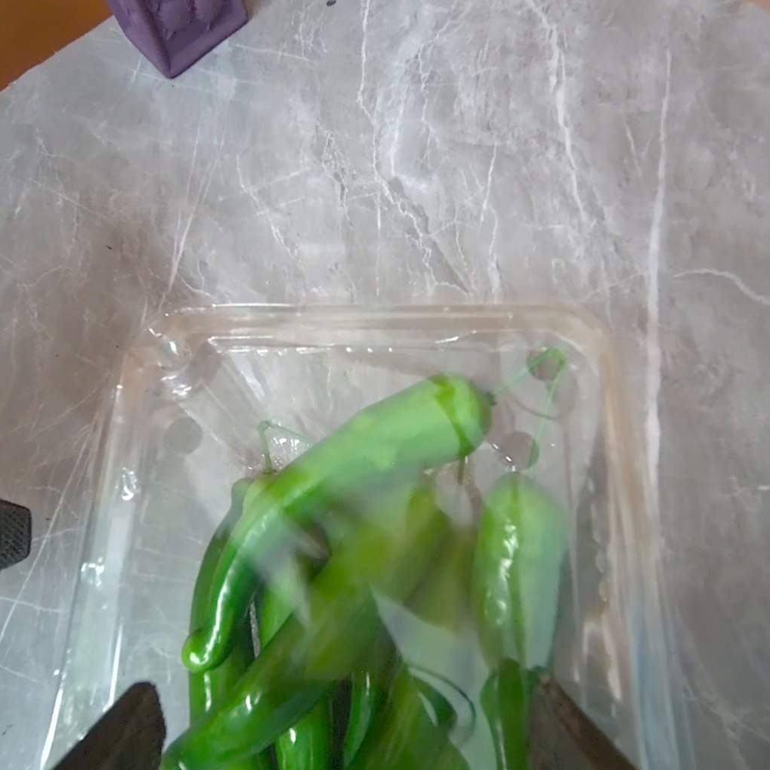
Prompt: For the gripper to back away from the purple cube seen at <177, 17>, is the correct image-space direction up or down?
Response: down

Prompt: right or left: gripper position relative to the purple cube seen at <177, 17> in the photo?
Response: right

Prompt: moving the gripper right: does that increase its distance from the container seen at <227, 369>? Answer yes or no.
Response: yes

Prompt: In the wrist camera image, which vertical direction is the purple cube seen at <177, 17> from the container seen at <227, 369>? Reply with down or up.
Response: up

